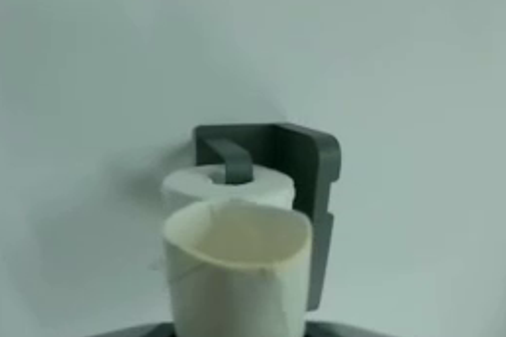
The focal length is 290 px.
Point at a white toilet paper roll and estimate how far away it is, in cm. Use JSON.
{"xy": [189, 187], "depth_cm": 19.9}
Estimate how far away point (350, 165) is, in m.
0.31
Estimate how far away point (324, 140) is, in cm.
21.1
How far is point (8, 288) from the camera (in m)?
0.26
